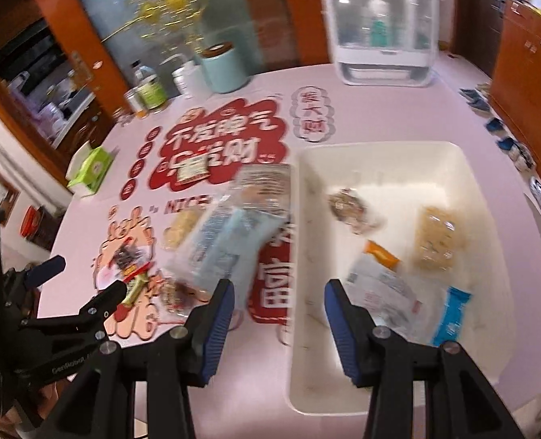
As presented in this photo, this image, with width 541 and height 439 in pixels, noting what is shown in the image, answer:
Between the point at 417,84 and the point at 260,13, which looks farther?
the point at 260,13

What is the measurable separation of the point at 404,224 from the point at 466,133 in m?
0.294

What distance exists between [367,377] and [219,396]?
0.290 meters

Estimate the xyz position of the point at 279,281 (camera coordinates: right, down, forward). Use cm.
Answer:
(1.3, 8.5, 33.0)

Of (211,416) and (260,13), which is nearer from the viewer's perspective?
(211,416)

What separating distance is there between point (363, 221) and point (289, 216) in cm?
11.1

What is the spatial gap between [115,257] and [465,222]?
1.906 ft

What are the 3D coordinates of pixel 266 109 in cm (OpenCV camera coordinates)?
(-1.0, -26.1, 54.4)

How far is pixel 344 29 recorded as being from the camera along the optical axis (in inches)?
15.97

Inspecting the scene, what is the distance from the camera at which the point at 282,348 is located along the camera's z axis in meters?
0.282

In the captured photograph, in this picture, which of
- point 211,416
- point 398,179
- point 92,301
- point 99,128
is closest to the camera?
point 92,301

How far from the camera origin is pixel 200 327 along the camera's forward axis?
0.084m

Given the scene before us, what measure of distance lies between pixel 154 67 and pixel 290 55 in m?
0.457

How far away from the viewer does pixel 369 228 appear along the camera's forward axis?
33.2cm

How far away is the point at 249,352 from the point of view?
0.288 metres

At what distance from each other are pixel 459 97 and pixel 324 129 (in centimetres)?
39.7

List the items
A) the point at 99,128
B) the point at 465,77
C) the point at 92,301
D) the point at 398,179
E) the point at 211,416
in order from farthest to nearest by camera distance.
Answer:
1. the point at 465,77
2. the point at 99,128
3. the point at 398,179
4. the point at 211,416
5. the point at 92,301

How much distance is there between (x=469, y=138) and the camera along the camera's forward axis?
0.367 m

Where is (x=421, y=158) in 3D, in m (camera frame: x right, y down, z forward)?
(0.219, -0.090, 0.304)

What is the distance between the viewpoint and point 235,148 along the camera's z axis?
495 millimetres

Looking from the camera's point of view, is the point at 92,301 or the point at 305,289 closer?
the point at 92,301

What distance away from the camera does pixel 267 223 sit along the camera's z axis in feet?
1.154

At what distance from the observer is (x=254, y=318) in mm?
311
